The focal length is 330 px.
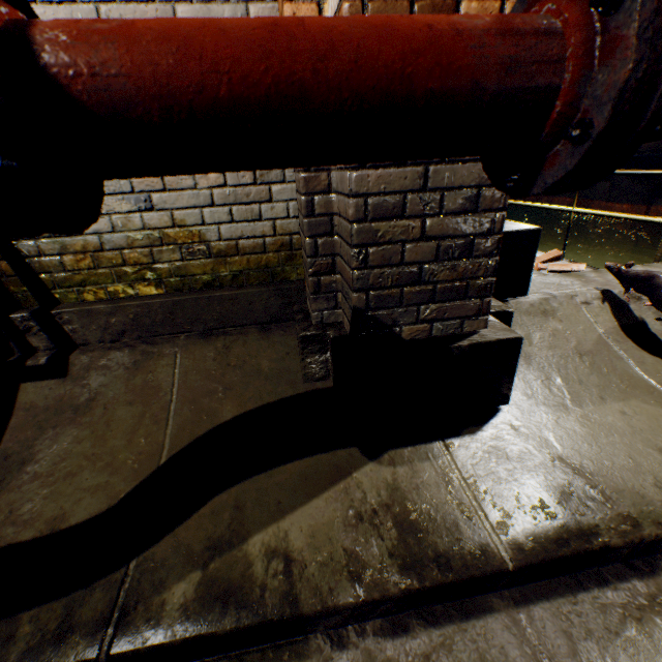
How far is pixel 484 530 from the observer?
1.18 m

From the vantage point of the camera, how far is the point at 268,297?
6.46 ft

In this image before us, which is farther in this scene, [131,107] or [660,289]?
[660,289]

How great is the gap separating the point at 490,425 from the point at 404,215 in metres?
1.06

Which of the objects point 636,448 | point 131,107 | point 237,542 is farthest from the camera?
point 636,448

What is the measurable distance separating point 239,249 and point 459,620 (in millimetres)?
1901

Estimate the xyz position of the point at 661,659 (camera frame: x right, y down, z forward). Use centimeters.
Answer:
(95, 95, 95)

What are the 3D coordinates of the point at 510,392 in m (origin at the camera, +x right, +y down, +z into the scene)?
(0.89, 0.31, 1.65)

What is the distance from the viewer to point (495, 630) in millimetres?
1032

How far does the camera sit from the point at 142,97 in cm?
48

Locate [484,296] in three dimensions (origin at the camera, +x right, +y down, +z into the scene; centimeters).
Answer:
(70, -16, 152)

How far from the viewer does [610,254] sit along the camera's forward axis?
13289 mm

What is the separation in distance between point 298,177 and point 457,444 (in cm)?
142

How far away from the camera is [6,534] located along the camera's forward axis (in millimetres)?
1248

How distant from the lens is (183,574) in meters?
1.11

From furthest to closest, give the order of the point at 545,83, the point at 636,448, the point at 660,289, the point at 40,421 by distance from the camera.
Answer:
the point at 660,289 > the point at 40,421 > the point at 636,448 > the point at 545,83

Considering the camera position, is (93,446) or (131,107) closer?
(131,107)

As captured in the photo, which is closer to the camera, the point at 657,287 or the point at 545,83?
the point at 545,83

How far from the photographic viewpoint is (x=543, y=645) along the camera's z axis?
0.99 m

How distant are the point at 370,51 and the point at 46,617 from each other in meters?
1.69

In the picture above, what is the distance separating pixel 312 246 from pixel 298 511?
1141 millimetres

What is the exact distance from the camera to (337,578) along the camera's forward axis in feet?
3.52

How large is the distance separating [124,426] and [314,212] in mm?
1370
